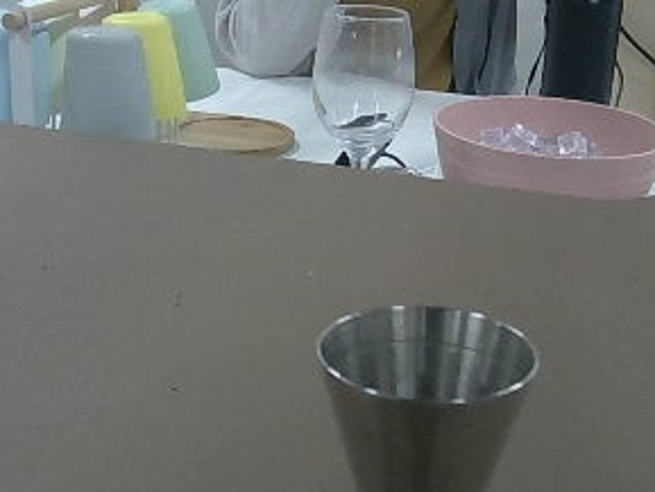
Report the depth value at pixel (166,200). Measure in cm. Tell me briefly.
Measured from the camera, pixel (166,200) is 64.5 cm away.

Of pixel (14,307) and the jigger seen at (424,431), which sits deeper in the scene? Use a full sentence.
When pixel (14,307) and the jigger seen at (424,431) are compared by camera distance, the farther is pixel (14,307).

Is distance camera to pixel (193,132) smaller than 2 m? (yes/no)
Yes

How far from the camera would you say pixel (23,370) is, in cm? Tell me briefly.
The distance between the lens and pixel (23,370) is 44.6 cm.

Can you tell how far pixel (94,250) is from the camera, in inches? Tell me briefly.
The range from the camera to pixel (94,250) is 22.4 in.

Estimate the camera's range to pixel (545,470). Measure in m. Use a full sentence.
In this image, the depth of pixel (545,470) is roughly 0.387 m.

